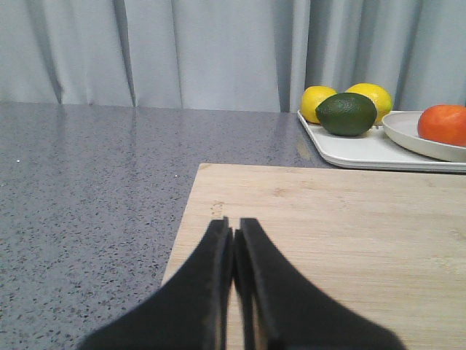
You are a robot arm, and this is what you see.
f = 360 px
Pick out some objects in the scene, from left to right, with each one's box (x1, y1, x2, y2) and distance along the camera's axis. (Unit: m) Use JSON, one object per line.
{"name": "white curtain", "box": [0, 0, 466, 112], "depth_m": 0.660}
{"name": "wooden cutting board", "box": [164, 164, 466, 350], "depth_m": 0.255}
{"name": "white tray", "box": [298, 112, 466, 174], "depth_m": 0.490}
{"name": "yellow lemon", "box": [300, 86, 337, 124], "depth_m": 0.589}
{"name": "yellow lemon", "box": [346, 83, 392, 125], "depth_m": 0.584}
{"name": "white plate", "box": [382, 112, 466, 162], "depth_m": 0.572}
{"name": "orange-red tomato", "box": [417, 105, 466, 147], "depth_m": 0.471}

